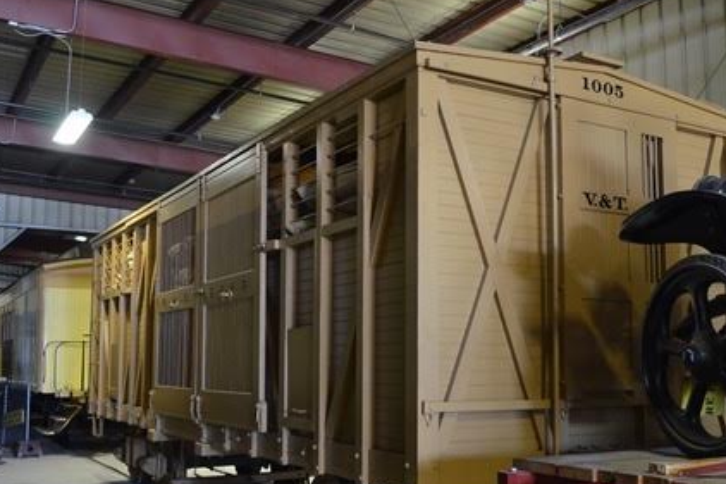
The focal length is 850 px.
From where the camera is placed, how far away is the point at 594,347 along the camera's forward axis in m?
4.74

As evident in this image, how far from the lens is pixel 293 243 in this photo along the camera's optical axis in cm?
581

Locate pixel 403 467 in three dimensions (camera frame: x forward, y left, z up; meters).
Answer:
(4.33, -0.21, -1.16)

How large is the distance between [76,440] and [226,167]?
12097 millimetres

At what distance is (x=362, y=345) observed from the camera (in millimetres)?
4796

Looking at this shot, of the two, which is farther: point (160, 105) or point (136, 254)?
point (160, 105)

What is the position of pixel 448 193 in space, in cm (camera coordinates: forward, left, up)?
(449, -45, 25)

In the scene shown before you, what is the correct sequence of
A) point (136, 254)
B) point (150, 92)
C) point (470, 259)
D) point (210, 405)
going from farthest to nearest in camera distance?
1. point (150, 92)
2. point (136, 254)
3. point (210, 405)
4. point (470, 259)

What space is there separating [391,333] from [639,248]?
1630mm

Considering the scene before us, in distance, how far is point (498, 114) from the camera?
4702mm

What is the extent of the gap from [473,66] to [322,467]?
2509mm

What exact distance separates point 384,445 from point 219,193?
3.36 metres

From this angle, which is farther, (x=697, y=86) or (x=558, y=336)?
(x=697, y=86)

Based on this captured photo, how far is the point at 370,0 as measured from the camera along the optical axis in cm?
1157

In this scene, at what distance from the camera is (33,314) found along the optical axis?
17.5 metres

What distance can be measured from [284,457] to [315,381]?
72cm

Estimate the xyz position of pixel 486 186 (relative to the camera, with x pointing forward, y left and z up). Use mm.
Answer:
(4616, -670, 299)

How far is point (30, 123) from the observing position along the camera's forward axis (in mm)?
16731

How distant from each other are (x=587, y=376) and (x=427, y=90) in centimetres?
181

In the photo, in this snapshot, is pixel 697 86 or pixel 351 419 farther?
pixel 697 86

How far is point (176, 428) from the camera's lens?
8.15m

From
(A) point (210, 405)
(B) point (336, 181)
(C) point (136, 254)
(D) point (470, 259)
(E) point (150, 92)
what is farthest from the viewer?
(E) point (150, 92)

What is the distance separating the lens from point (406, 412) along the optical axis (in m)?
4.32
